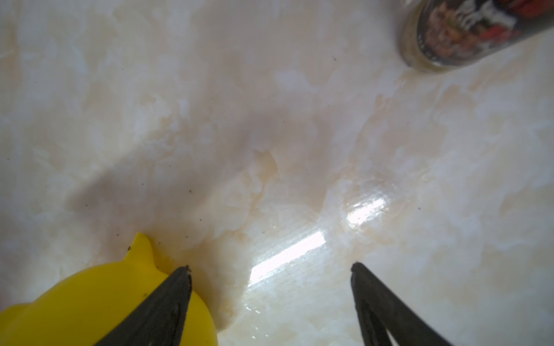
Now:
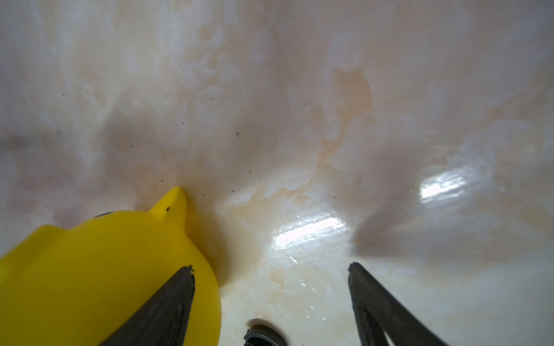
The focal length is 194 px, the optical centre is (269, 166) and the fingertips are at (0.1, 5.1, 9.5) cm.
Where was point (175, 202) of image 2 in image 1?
[136, 243]
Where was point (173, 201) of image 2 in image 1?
[135, 242]
